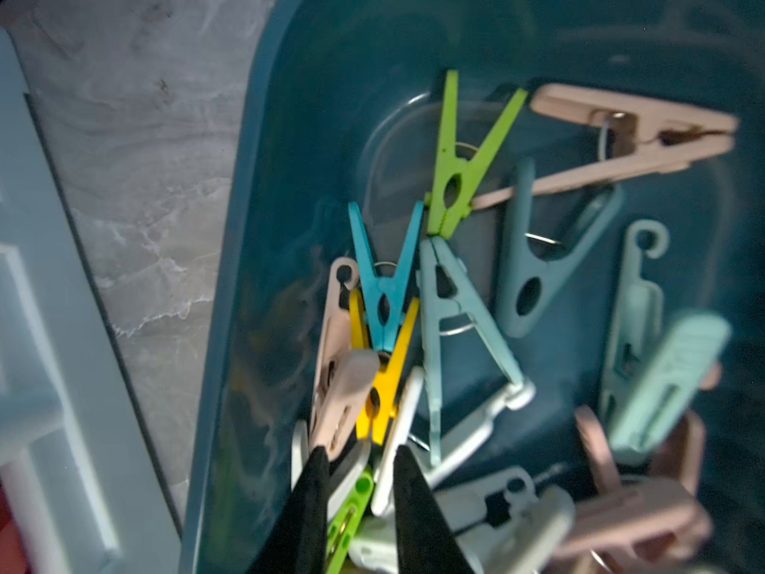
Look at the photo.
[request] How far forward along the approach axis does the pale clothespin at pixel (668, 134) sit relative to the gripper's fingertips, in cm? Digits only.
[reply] 5
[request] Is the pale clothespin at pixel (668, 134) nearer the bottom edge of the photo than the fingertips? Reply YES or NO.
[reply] NO
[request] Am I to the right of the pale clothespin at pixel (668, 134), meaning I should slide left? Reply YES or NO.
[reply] NO
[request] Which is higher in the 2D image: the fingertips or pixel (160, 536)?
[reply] the fingertips
